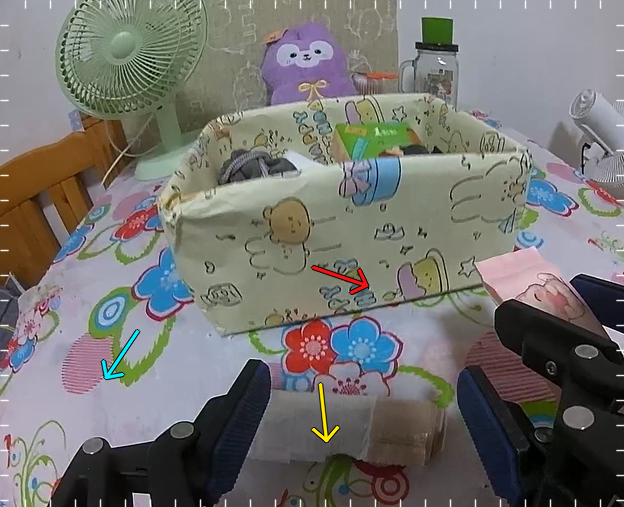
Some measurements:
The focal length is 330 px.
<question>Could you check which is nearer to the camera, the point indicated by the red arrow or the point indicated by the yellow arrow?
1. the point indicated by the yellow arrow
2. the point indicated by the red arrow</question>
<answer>1. the point indicated by the yellow arrow</answer>
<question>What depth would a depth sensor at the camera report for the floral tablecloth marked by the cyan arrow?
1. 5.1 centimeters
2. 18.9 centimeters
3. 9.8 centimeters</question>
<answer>2. 18.9 centimeters</answer>
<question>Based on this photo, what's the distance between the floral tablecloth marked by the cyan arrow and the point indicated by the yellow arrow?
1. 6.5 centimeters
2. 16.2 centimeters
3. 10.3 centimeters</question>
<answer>2. 16.2 centimeters</answer>
